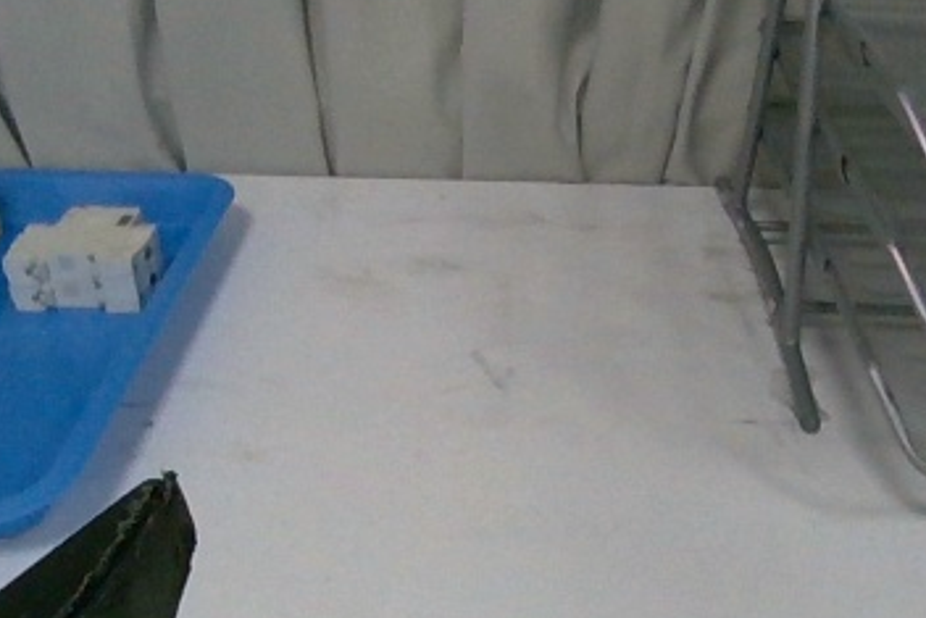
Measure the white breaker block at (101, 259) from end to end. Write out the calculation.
True size ≈ 8.5 cm
Edges: (3, 259), (161, 259)
Size in pixels = 161 - 3 = 158 px
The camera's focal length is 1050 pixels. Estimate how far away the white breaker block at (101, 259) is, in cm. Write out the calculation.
Depth = focal length · true size / size in pixels = 1050 · 8.5 / 158 = 56.5 cm
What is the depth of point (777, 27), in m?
0.641
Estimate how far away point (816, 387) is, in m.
0.546
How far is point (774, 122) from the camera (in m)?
0.702
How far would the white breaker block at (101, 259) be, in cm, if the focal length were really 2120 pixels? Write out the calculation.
Depth = focal length · true size / size in pixels = 2120 · 8.5 / 158 = 114.1 cm
